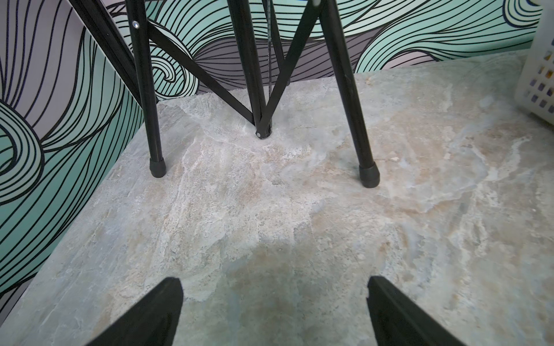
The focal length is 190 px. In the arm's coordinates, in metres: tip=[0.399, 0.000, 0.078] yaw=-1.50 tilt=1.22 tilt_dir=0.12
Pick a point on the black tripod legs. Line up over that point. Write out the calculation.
Black tripod legs: at (151, 120)
Spot straight below the gripper: (288, 312)
Error right in the picture ≈ -0.137 m
Error up in the picture ≈ 0.160 m
Picture right, in the arm's axes = (cos(yaw), sin(yaw)) = (cos(-1.50), sin(-1.50)) = (0.071, -0.997)
Picture up, in the arm's axes = (-sin(yaw), cos(yaw)) = (0.997, 0.071)
Move = error right × picture right + error up × picture up = -0.137 × (0.071, -0.997) + 0.160 × (0.997, 0.071) = (0.150, 0.148) m
Goal = tip + move = (0.399, 0.000) + (0.150, 0.148) = (0.549, 0.148) m
Distance to move = √(0.150² + 0.148²) = 0.211 m
Lined up before moving (within 0.02 m)? 0.211 ≥ 0.02, so no
